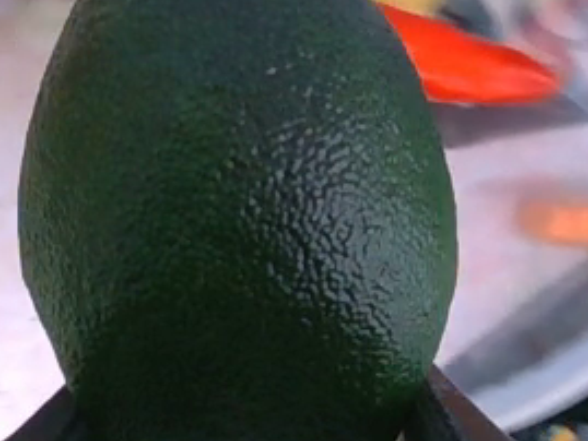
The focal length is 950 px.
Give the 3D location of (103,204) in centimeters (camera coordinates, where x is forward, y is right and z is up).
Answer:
(10.2, -2.1, 0.2)

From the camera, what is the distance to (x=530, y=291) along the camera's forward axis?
599mm

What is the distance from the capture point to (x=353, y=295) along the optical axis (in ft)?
0.35

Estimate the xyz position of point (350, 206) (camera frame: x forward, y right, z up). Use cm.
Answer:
(10.4, 0.6, 0.1)

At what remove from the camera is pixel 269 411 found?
11.0 centimetres

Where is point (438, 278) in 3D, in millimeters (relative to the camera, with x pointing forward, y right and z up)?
(116, 17, -7)

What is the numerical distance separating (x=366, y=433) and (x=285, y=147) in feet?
0.13

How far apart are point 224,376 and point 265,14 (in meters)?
0.04

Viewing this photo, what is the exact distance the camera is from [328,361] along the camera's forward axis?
0.357ft

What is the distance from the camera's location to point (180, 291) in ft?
0.34

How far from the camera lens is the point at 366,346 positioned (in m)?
0.11

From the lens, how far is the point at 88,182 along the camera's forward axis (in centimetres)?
10.3

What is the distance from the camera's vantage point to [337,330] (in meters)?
0.11

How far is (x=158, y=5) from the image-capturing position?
10.3 centimetres

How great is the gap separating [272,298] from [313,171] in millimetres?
15
